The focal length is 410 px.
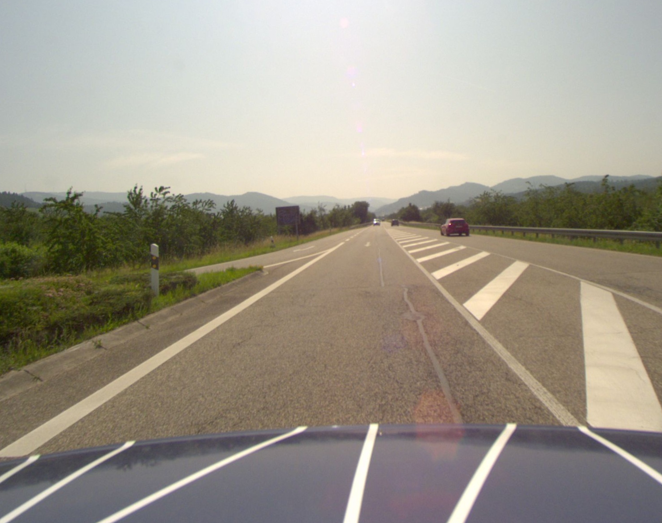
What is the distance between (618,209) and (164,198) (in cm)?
3262

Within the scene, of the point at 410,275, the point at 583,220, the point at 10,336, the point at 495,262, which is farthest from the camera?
the point at 583,220

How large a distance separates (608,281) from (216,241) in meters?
36.6

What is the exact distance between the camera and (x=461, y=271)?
514 inches

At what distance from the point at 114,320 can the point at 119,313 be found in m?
0.22

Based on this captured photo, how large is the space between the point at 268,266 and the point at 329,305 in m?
9.24

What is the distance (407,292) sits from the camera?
9.72 m

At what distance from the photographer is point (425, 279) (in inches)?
460

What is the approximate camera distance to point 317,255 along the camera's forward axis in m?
20.9

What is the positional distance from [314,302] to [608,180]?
84.6 feet

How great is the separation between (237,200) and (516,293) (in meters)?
54.0

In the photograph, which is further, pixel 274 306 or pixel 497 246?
pixel 497 246

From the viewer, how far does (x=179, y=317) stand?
786 cm

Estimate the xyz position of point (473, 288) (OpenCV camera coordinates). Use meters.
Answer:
(3.52, 0.65, 9.66)

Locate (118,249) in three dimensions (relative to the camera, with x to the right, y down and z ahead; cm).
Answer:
(-1071, -73, 2222)

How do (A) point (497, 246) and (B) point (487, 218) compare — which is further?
(B) point (487, 218)

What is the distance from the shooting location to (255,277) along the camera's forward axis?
12.6 metres

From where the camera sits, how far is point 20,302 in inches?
236

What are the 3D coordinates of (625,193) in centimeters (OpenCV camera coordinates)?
(1989, -448, 2500)

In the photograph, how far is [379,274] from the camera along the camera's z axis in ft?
40.9

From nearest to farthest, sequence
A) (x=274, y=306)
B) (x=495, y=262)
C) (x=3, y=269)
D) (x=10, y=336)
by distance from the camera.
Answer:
(x=10, y=336), (x=274, y=306), (x=495, y=262), (x=3, y=269)

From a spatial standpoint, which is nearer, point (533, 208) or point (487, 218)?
point (533, 208)

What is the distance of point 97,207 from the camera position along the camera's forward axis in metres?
24.2
